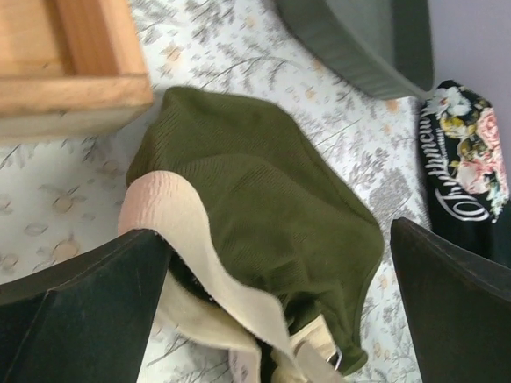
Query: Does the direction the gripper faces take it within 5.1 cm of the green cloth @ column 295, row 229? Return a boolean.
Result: False
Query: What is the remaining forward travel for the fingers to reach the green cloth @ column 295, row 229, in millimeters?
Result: 78 mm
